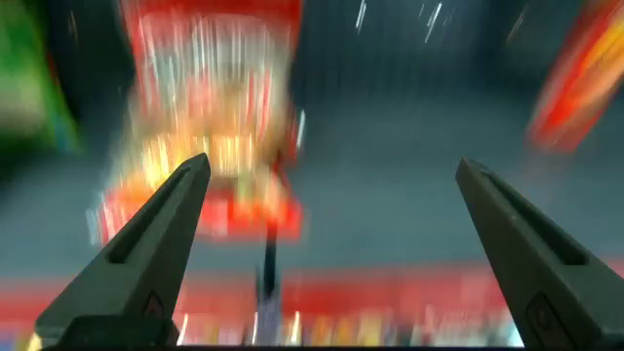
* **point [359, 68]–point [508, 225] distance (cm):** 38.7
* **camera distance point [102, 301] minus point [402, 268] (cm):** -17.6
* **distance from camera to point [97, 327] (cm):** 6.2
